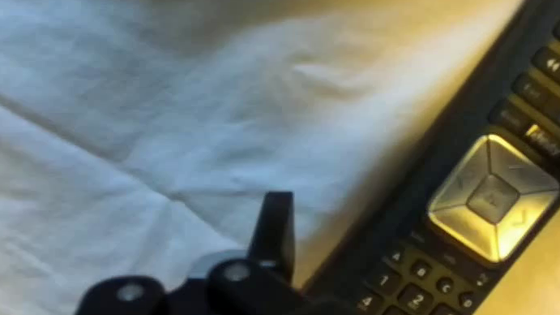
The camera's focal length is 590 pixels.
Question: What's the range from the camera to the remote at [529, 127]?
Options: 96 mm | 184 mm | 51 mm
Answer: 184 mm

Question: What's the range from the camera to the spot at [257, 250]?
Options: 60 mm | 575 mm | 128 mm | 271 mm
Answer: 128 mm

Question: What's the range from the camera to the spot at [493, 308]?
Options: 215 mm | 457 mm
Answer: 215 mm

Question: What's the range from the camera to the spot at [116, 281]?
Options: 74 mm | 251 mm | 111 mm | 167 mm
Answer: 111 mm

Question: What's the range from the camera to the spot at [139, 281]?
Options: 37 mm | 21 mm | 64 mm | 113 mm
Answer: 113 mm

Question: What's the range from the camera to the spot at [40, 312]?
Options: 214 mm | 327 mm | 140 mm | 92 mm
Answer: 214 mm

